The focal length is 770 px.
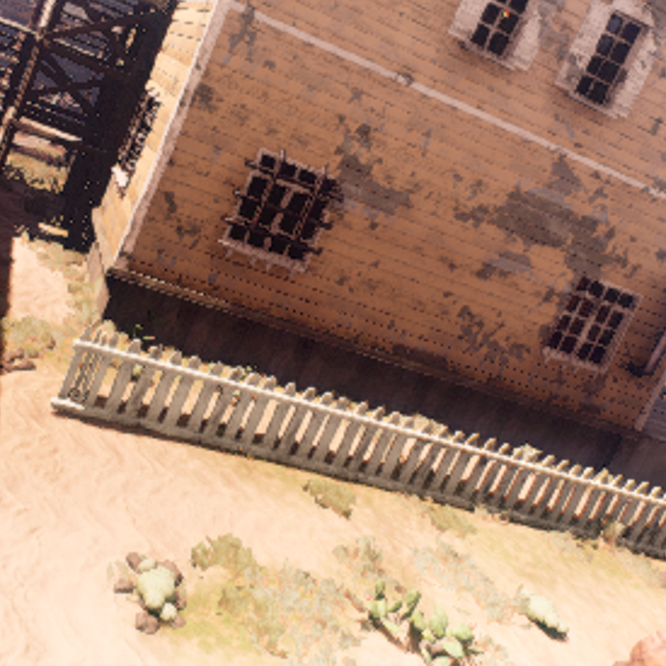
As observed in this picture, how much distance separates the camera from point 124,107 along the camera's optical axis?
12910 millimetres

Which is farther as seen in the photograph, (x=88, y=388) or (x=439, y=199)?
(x=439, y=199)

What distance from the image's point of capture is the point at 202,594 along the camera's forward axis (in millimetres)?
6897

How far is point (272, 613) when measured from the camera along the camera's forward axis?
6976mm

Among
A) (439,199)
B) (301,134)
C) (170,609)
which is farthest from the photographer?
(439,199)

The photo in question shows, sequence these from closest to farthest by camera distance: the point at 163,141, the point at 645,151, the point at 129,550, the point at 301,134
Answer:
1. the point at 129,550
2. the point at 163,141
3. the point at 301,134
4. the point at 645,151

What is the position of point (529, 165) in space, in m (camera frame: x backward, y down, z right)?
(-12.46, -2.71, 3.02)

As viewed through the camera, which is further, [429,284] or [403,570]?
[429,284]

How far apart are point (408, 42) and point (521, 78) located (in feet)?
6.51

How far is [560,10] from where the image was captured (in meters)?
11.6

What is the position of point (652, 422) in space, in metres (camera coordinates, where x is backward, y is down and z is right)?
(-16.98, 1.56, 6.17)

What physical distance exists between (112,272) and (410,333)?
4928 millimetres

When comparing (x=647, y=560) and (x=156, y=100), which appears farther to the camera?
(x=647, y=560)

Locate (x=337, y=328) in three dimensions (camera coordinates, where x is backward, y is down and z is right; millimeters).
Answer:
(-12425, -167, 9)

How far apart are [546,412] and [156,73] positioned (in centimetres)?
902

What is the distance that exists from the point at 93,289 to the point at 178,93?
11.7ft

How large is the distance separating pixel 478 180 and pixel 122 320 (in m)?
5.87

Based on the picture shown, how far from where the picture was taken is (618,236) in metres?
13.6

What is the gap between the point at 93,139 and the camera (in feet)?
47.3

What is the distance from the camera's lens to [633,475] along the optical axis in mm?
15882

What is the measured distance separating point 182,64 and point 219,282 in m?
3.26

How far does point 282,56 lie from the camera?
1032 centimetres

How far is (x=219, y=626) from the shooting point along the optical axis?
6.68 metres
